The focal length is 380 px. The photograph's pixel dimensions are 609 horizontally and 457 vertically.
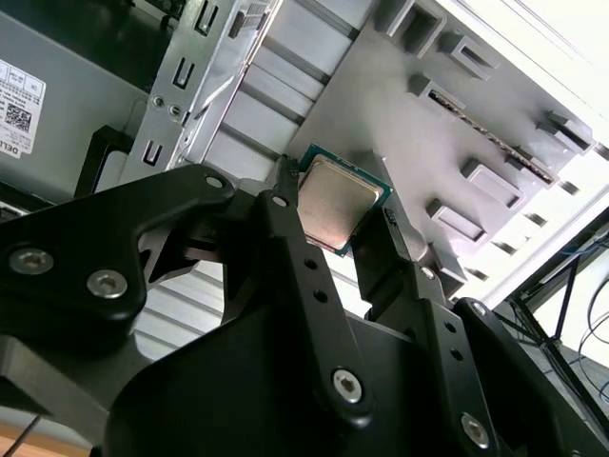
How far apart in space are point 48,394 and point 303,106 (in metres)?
0.290

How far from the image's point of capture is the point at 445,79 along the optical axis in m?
0.300

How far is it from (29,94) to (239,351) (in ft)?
0.547

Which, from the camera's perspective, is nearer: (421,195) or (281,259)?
(281,259)

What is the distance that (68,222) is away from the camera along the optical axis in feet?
0.240

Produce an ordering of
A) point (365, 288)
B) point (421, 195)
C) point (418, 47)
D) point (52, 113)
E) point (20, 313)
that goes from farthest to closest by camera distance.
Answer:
1. point (421, 195)
2. point (418, 47)
3. point (52, 113)
4. point (365, 288)
5. point (20, 313)

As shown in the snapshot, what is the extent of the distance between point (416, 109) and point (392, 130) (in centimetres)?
2.5

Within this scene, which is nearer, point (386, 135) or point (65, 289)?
point (65, 289)

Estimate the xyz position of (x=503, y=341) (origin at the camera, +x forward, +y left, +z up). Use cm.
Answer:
(10.2, -5.5, -3.1)

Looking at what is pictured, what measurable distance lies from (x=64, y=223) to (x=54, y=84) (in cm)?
12.5

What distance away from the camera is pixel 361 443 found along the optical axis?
0.199ft

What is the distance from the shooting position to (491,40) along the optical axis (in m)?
0.287

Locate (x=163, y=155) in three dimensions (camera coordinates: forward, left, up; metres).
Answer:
(0.163, 0.061, 0.031)

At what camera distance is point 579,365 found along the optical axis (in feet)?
5.257

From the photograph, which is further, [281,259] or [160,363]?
[281,259]

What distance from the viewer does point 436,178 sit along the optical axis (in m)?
0.341

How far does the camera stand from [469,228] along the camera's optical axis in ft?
1.171

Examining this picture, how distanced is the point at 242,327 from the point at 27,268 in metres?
0.037

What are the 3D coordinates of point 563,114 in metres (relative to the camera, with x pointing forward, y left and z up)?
(0.311, -0.217, 0.093)

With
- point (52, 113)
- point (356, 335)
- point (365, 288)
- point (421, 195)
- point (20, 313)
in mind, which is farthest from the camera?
point (421, 195)

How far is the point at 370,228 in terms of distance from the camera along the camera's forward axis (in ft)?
0.492

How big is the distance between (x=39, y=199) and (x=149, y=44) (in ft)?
0.477

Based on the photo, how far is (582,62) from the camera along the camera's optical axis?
0.970ft
